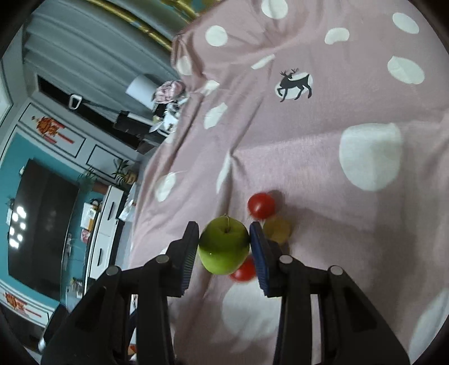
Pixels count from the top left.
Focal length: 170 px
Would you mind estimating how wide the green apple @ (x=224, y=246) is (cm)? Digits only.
4
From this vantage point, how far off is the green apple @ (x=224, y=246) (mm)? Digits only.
107
